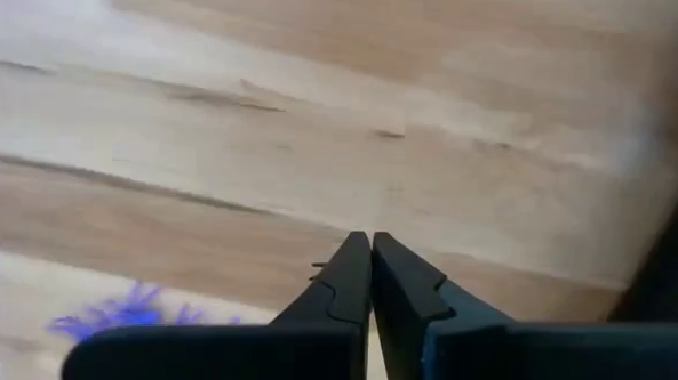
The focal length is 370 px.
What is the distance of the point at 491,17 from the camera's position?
10.9 cm

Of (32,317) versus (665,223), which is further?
(32,317)

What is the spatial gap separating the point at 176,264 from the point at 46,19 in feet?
0.30

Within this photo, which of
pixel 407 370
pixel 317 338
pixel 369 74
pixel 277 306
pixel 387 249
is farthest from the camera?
pixel 277 306

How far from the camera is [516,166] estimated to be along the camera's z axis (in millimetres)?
126

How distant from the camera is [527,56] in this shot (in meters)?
0.11

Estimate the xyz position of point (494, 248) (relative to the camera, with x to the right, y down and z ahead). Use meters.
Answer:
(0.058, 0.022, 0.137)

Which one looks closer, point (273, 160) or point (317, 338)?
point (317, 338)

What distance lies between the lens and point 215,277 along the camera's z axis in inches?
5.79

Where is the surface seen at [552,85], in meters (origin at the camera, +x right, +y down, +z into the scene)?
(0.067, -0.033, 0.115)

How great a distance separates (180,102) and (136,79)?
15mm

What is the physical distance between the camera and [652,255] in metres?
0.14

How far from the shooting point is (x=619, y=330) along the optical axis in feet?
0.12

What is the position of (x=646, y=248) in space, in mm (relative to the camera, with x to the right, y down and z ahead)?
(112, 21, 135)

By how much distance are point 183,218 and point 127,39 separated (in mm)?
63

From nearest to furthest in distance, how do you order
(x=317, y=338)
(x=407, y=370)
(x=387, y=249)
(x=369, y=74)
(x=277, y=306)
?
(x=317, y=338)
(x=407, y=370)
(x=387, y=249)
(x=369, y=74)
(x=277, y=306)

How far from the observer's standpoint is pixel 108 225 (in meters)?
0.14

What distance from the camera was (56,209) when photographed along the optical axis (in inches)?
5.47

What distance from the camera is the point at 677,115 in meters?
0.12

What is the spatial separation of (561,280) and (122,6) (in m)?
0.18

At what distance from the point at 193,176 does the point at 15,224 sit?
0.08 meters

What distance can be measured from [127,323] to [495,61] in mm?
174

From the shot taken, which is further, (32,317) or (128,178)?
(32,317)
